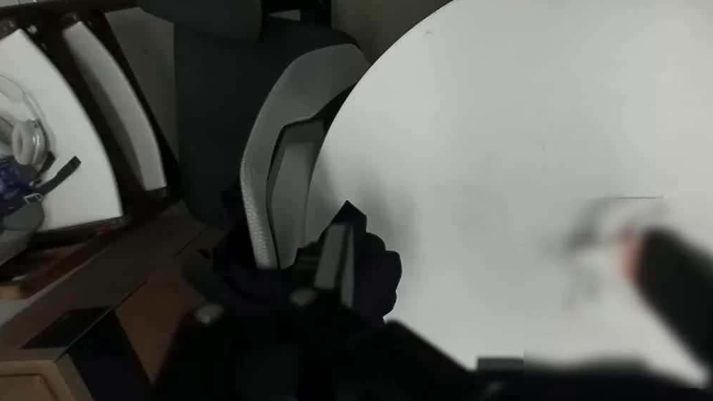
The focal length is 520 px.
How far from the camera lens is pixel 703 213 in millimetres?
663

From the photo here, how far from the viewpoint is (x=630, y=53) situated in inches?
24.35

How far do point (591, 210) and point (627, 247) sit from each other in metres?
0.076

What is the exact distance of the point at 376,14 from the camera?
1.465 meters

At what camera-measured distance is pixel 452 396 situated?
0.082m

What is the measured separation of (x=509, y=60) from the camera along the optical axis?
2.196 feet

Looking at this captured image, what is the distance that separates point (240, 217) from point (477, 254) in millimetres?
408

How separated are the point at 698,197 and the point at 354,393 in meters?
0.721

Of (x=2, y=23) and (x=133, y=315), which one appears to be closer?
(x=2, y=23)

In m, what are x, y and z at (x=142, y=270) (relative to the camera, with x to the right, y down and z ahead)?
(-0.654, 0.216, 1.664)

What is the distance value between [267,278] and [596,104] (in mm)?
471

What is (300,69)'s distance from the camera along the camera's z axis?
0.790 m

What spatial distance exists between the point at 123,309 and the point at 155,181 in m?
0.371

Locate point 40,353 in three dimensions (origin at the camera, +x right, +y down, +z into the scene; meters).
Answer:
(-0.761, 0.368, 1.329)

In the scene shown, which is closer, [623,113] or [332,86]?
[623,113]

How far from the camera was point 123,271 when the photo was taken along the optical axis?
5.593 ft

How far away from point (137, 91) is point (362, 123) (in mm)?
755

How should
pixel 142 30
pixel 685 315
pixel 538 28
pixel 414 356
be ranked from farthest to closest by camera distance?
pixel 142 30 > pixel 538 28 > pixel 685 315 > pixel 414 356

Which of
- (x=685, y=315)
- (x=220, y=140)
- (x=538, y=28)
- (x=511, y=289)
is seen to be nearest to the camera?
(x=685, y=315)

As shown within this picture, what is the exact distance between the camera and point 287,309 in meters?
0.116

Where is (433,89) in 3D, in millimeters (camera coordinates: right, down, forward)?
(108, -155, 718)

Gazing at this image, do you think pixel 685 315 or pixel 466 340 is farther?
pixel 466 340

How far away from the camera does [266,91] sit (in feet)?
3.771
